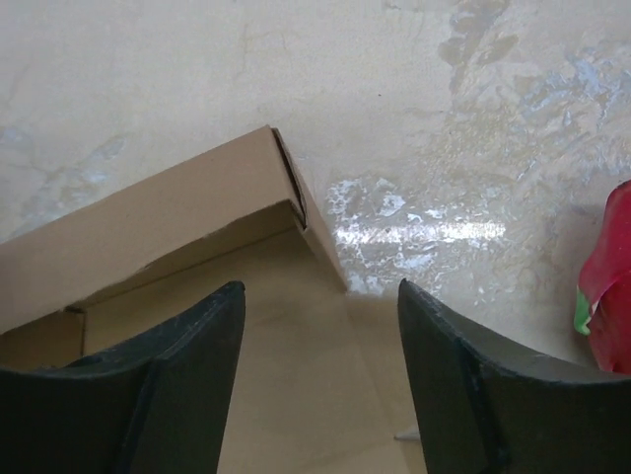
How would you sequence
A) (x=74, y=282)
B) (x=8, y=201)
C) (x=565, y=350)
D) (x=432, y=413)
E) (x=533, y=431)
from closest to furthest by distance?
(x=533, y=431), (x=432, y=413), (x=74, y=282), (x=565, y=350), (x=8, y=201)

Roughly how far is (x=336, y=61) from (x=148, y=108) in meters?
0.133

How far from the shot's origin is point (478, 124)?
0.239 metres

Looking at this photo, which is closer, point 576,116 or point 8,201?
point 576,116

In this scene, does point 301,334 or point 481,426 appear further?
point 301,334

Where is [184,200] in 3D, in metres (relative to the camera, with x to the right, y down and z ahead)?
(-0.055, -0.017, 0.153)

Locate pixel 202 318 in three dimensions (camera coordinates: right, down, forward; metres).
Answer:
(-0.032, 0.020, 0.103)

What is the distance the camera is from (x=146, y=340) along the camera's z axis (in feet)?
0.289

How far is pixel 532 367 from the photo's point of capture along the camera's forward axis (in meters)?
0.067

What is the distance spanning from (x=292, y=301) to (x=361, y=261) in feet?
0.163

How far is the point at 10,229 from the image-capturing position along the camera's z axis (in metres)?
0.271

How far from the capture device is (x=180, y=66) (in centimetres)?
26.7

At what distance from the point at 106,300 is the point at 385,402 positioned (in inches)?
7.50

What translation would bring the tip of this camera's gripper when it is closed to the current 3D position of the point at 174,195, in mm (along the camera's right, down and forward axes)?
(-59, -37, 6)

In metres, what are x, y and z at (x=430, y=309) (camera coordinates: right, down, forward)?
(0.030, 0.019, 0.111)

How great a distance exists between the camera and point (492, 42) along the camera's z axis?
0.243 meters

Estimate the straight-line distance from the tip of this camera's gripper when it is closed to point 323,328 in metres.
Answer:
0.096

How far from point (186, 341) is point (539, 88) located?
251 millimetres

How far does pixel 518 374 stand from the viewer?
0.199 feet

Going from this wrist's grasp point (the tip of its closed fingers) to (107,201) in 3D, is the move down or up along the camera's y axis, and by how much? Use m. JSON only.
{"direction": "up", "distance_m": 0.035}

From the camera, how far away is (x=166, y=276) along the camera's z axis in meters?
0.252

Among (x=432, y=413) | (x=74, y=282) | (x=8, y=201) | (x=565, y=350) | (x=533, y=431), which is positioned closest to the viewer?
(x=533, y=431)

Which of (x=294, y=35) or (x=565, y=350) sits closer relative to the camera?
(x=565, y=350)

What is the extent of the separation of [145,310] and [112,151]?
113 mm

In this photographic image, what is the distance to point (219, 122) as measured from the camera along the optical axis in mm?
260

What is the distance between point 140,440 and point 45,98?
0.304 m

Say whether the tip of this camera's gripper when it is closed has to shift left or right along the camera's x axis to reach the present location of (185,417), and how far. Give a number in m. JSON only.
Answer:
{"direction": "left", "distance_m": 0.030}
